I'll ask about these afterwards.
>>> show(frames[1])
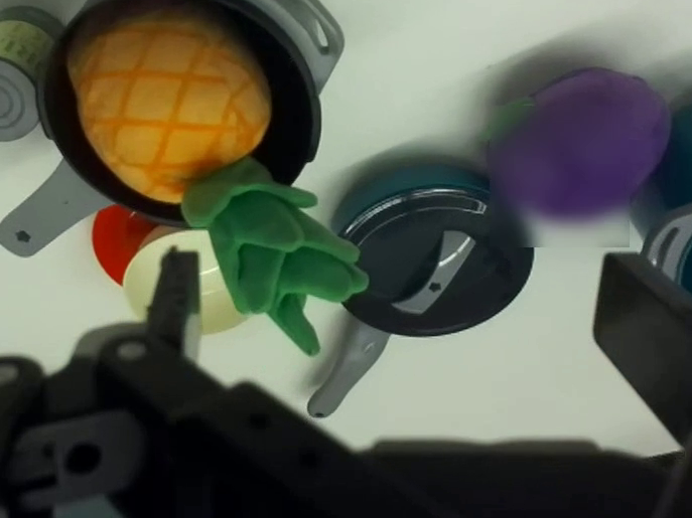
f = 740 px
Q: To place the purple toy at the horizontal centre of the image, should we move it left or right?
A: left
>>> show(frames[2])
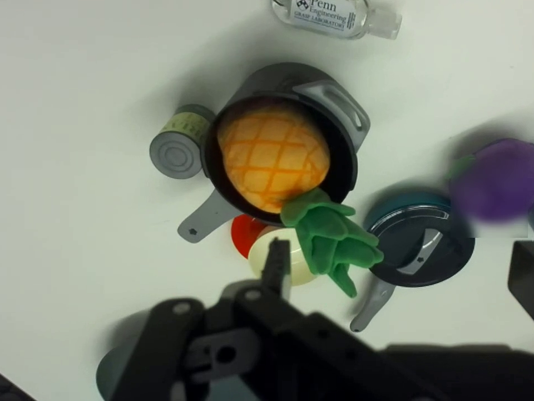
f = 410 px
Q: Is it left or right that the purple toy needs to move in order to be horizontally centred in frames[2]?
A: left
